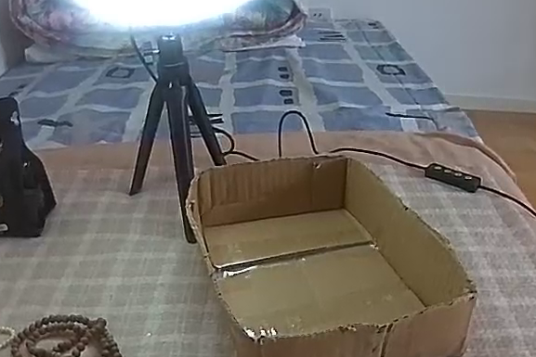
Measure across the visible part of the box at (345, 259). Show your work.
True size ≈ 19.1 cm
Opposite edges: (217, 291), (440, 236)
Size in pixels = √((440 − 217)² + (291 − 236)²) = 230 px
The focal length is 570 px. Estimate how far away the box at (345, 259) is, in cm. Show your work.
Depth = focal length × true size / size in pixels = 570 × 19.1 / 230 = 47.3 cm
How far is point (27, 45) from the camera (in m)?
1.31
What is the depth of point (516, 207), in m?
0.64
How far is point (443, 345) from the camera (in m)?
0.40
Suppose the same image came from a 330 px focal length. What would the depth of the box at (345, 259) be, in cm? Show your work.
Depth = focal length × true size / size in pixels = 330 × 19.1 / 230 = 27.4 cm
